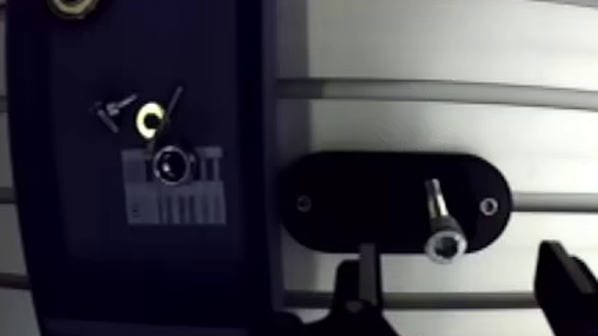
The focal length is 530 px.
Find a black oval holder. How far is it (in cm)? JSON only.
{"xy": [337, 203], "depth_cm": 23.0}
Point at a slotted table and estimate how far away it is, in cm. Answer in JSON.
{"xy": [476, 43], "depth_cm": 22.7}
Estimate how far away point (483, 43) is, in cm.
22.7
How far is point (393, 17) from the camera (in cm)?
22.5
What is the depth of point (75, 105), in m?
0.225
